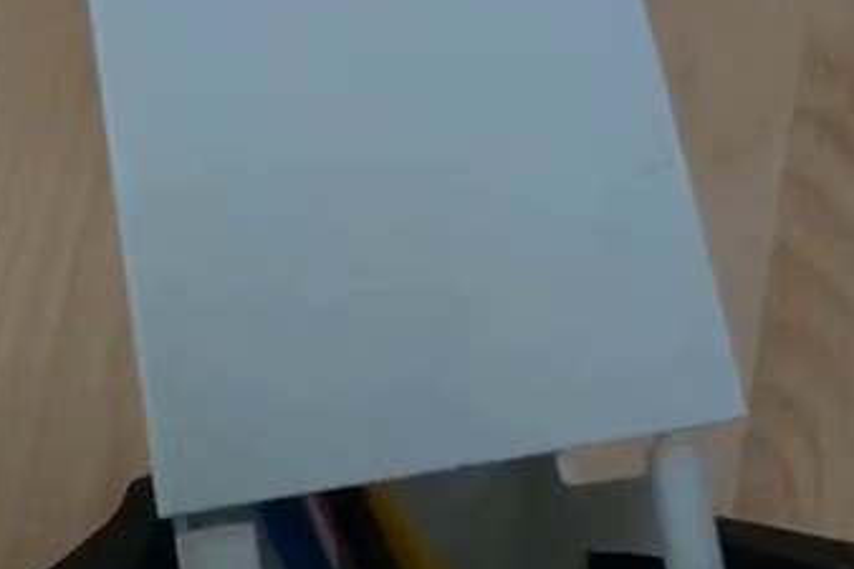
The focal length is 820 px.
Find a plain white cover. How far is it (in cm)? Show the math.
Position in the image: (423, 294)
Edge pixels: (119, 224), (677, 146)
Span in pixels = √((677 - 119)² + (224 - 146)²) = 563 px
Real span ≈ 5.2 cm
Distance = focal length × real span / span in pixels = 820 × 5.2 / 563 = 7.6 cm
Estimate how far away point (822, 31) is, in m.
0.135
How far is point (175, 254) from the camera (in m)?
0.072
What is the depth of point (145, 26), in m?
0.073
